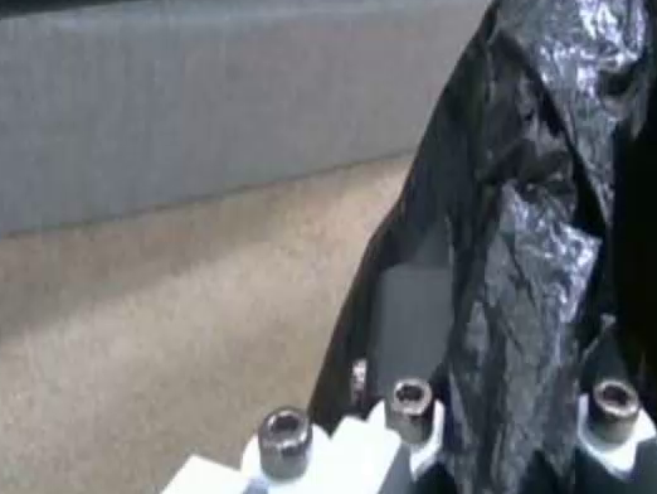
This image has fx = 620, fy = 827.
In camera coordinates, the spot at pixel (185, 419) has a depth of 491 mm.
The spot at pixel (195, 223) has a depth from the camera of 591 mm.
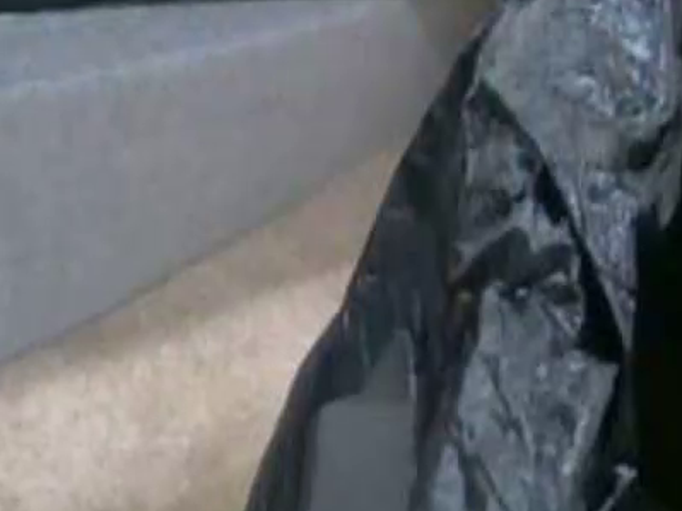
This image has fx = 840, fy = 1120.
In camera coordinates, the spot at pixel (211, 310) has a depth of 669 mm.
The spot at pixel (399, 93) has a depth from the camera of 792 mm.
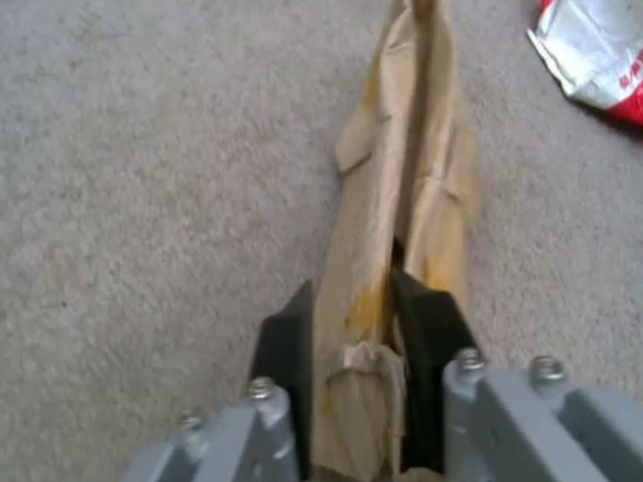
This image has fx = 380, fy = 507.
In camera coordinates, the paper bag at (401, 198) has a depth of 144 mm.
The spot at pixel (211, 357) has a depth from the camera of 144 mm.
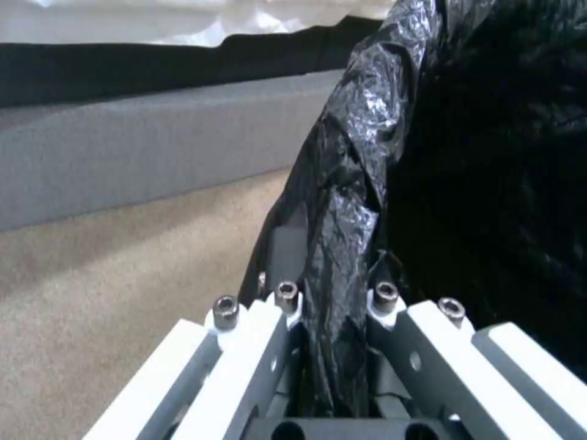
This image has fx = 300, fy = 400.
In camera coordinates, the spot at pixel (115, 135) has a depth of 393 mm.
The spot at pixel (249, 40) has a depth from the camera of 459 mm.
